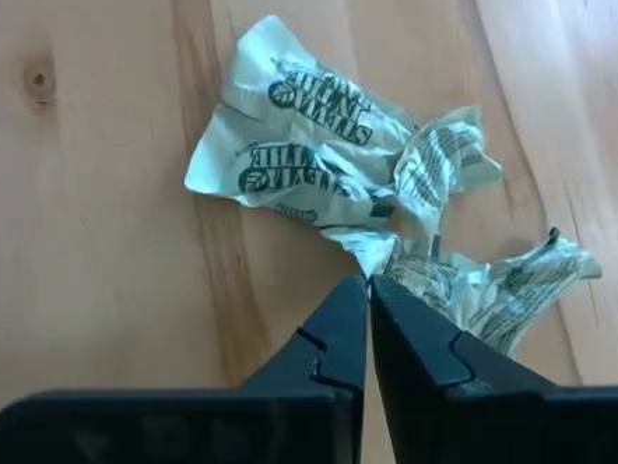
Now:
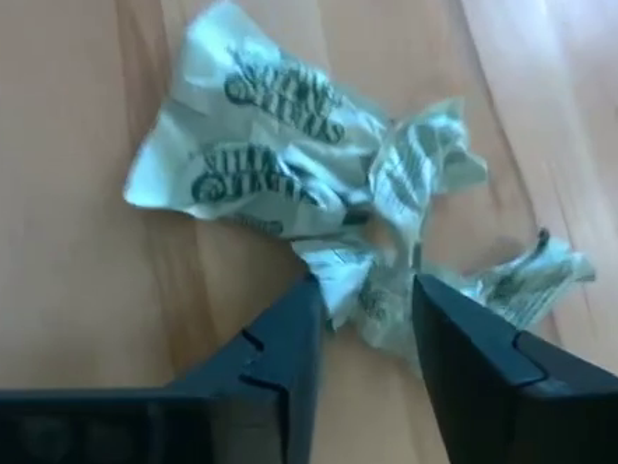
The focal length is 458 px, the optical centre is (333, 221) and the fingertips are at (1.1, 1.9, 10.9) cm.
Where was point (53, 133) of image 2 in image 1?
[122, 132]
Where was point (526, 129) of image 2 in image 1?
[538, 133]
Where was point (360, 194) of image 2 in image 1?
[386, 190]
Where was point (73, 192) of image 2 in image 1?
[138, 182]
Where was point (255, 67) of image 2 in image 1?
[295, 76]
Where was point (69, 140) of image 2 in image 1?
[135, 137]
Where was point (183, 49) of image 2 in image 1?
[234, 59]
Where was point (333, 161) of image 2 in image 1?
[362, 160]
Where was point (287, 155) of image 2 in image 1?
[322, 153]
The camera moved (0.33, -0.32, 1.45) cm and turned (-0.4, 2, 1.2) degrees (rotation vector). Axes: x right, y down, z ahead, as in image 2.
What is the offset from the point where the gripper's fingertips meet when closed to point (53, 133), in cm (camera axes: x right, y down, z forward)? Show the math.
In image 1: (122, 132)
Lens distortion: small
With the camera's turn undone = (122, 132) rotated by (0.4, -2, -1.2) degrees = (100, 132)
Disparity in x = 100 − 53 = 47 px
Pixels from centre = 100 − 333 = -233 px
Depth = (focal length × move right − pixels from centre × move ahead) ÷ disparity = (458 × 0.33 − (-233) × 1.45) ÷ 47 = (151.14 − (-337.85)) ÷ 47 = 488.99 ÷ 47 = 10.4 cm
Right of the camera = (x − centre x) × depth ÷ focal length = (53 − 333) × 10.4 ÷ 458 = -6.4 cm
Down from the camera = (y − centre y) × depth ÷ focal length = (133 − 221) × 10.4 ÷ 458 = -2.0 cm
From the fingertips = (right, down, depth) − fingertips = (-6.4, -2.0, 10.4) − (1.1, 1.9, 10.9) = (-7.5, -3.9, -0.5) cm
If I closed now, would that point be between the fingertips? no
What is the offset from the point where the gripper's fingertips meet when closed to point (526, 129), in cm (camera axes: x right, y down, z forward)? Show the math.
In image 1: (538, 133)
Lens distortion: small
With the camera's turn undone = (538, 133) rotated by (0.4, -2, -1.2) degrees = (517, 127)
Disparity in x = 517 − 526 = -9 px, too small to triangulate
Depth ≈ 14.8 cm
Right of the camera = (x − centre x) × depth ÷ focal length = (526 − 333) × 14.8 ÷ 458 = 6.2 cm
Down from the camera = (y − centre y) × depth ÷ focal length = (129 − 221) × 14.8 ÷ 458 = -3.0 cm
From the fingertips = (right, down, depth) − fingertips = (6.2, -3.0, 14.8) − (1.1, 1.9, 10.9) = (5.1, -4.9, 3.9) cm
If I closed now, would that point be between the fingertips? no
